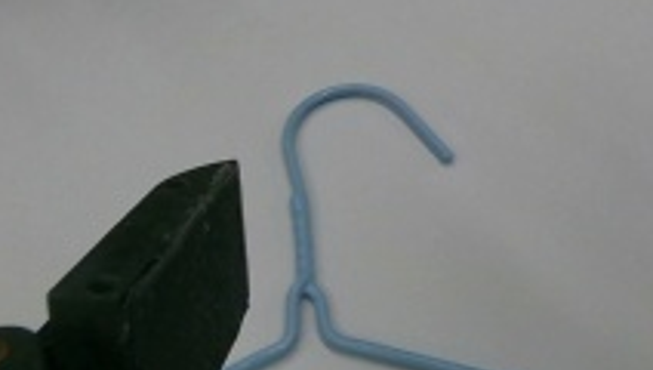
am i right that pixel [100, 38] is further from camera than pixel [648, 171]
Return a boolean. True
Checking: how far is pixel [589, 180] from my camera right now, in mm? Around 223 mm.
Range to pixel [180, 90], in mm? Around 267 mm.
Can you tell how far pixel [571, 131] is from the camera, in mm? Around 235 mm.
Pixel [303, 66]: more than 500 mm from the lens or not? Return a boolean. False
